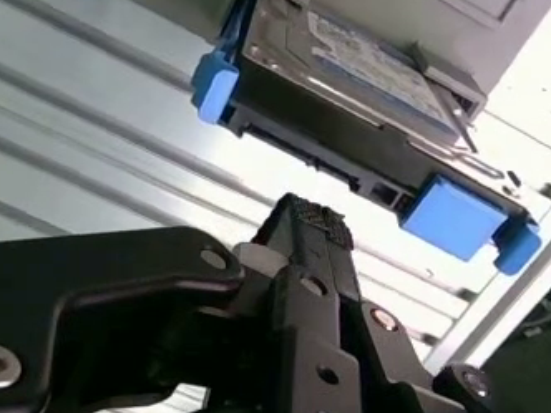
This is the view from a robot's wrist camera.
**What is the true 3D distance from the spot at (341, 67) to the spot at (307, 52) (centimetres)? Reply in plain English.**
That's roughly 1.4 centimetres.

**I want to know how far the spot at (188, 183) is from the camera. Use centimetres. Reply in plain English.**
Around 37.6 centimetres.

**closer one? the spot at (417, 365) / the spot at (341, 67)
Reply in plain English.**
The spot at (417, 365), it seems.

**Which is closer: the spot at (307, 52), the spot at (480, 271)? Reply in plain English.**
The spot at (307, 52) is closest.

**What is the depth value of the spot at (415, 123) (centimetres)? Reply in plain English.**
The camera is 21.6 centimetres from the spot at (415, 123).

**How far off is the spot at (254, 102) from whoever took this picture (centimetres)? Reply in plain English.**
Close to 19.3 centimetres.

